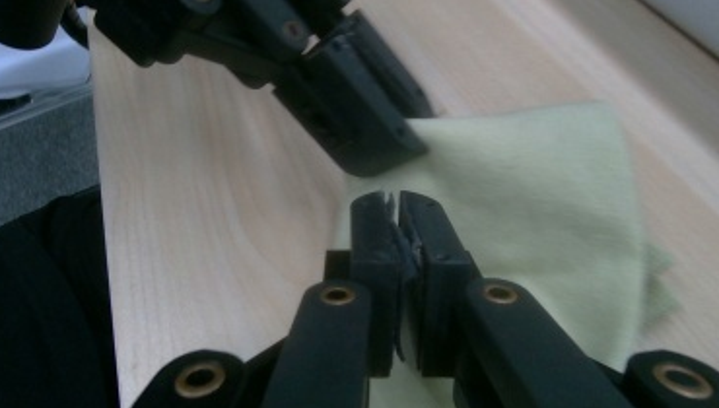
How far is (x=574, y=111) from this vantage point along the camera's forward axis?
0.100 m

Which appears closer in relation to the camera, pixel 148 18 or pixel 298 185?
pixel 148 18

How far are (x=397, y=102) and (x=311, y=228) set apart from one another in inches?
2.14

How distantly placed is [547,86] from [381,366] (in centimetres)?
14.1

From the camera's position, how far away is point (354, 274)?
0.073 m

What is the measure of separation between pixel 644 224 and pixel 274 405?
0.135 meters

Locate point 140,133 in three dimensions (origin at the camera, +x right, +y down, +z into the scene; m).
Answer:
(-0.094, -0.031, 0.180)

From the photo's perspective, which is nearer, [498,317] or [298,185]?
[498,317]

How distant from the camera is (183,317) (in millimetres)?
136

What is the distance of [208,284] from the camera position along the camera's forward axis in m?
0.141

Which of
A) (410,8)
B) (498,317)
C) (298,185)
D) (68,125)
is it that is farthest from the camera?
(68,125)

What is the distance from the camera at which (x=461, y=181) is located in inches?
3.94

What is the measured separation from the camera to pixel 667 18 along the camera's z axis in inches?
6.97

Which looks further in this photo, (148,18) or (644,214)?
(644,214)

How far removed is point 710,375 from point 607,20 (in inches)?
6.99

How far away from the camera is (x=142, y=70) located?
200 mm

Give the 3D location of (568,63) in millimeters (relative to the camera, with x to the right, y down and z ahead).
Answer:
(86, -58, 175)

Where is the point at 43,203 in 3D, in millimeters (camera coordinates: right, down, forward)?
(-735, -2, 964)

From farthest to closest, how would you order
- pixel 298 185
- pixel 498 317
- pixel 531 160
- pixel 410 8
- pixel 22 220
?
pixel 22 220 > pixel 410 8 > pixel 298 185 > pixel 531 160 > pixel 498 317

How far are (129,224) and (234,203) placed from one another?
4.0 cm

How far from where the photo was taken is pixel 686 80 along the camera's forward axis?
0.164m

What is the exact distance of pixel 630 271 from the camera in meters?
0.096

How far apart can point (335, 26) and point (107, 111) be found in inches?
5.12
